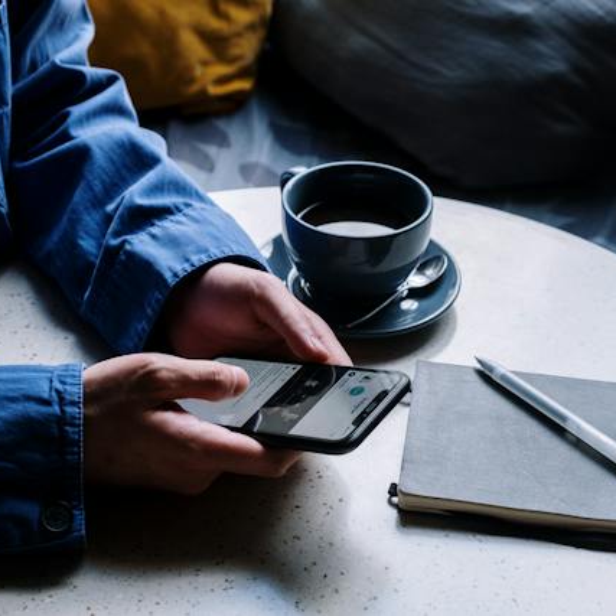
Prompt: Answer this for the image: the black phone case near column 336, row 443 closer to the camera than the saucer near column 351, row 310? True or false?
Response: true

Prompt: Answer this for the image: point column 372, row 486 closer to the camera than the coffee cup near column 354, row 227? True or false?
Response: true

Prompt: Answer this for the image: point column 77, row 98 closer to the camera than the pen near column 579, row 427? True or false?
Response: false

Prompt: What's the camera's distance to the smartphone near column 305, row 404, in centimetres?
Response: 97.0 centimetres

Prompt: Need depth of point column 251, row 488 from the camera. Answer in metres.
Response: 0.972 metres

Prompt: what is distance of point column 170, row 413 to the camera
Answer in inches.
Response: 37.7 inches

